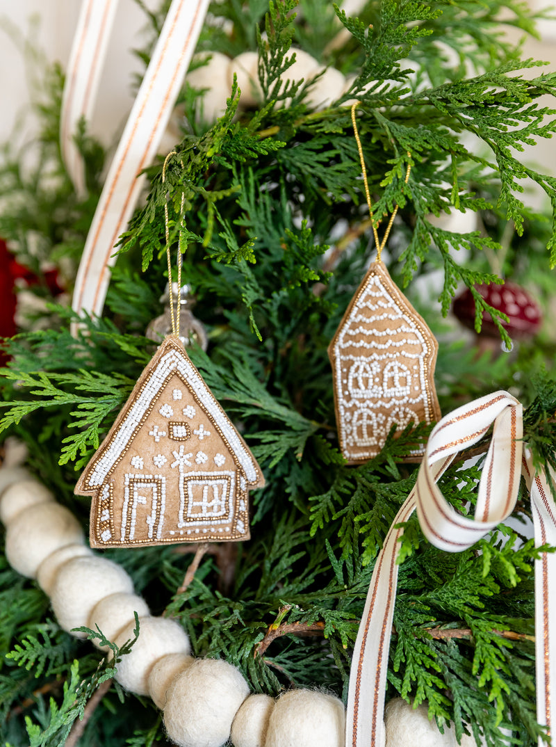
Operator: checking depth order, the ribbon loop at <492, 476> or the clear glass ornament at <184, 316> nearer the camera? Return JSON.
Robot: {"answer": "ribbon loop"}
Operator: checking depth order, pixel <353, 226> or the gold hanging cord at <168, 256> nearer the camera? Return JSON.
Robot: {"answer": "gold hanging cord at <168, 256>"}
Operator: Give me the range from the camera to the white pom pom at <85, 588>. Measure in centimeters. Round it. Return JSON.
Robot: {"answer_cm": 45}
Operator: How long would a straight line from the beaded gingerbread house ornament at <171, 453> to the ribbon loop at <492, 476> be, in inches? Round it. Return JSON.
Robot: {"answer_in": 6}
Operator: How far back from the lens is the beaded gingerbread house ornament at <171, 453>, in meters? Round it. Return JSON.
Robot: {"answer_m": 0.42}
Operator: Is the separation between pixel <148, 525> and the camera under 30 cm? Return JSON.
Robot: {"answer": false}
